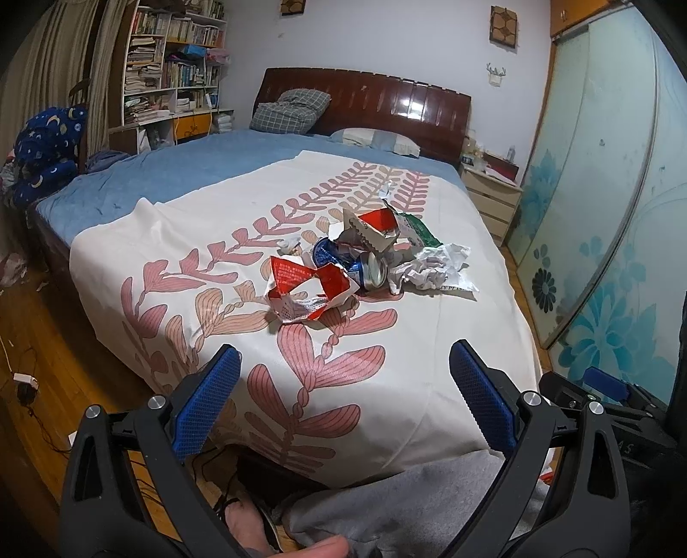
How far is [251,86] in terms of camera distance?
211.8cm

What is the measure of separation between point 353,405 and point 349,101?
2.313 m

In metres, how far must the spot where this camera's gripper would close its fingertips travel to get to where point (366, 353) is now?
0.130

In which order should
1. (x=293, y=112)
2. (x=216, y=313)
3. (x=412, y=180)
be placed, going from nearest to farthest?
(x=216, y=313) → (x=412, y=180) → (x=293, y=112)

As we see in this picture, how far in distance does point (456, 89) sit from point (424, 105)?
0.345 metres

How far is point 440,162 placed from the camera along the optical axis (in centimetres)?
176.3

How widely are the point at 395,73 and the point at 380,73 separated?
13.2 centimetres

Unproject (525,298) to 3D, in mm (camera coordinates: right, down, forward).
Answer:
(1133, 142, 1359)

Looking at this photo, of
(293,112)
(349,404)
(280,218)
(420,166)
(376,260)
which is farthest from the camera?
(293,112)

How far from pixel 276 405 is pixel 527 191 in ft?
7.561

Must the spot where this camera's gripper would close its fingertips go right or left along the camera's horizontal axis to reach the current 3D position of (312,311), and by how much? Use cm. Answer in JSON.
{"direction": "left", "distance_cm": 3.3}

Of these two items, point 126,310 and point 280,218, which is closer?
point 126,310

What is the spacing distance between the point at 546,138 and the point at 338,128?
68.83 inches

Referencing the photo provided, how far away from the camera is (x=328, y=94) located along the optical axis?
187.2cm

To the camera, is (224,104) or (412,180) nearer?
(412,180)

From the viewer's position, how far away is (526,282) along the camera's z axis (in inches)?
55.62

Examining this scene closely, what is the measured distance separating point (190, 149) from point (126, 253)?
4.090ft

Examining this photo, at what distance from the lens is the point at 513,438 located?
5.9 centimetres

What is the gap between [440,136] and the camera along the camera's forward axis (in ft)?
5.905

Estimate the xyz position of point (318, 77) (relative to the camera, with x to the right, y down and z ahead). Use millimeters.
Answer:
(-230, -1791, 1885)

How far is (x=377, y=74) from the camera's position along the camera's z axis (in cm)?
176.2

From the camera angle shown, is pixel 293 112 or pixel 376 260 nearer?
pixel 376 260

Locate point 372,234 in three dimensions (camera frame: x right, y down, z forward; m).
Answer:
(0.035, -0.052, 0.320)

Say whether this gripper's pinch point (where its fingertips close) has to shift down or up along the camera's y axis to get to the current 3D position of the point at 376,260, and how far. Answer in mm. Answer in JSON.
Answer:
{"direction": "up", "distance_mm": 56}

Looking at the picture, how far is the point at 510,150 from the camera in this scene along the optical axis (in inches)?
68.89

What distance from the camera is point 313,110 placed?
71.55 inches

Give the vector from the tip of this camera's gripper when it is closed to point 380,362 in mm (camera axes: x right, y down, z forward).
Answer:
(35, 49, 113)
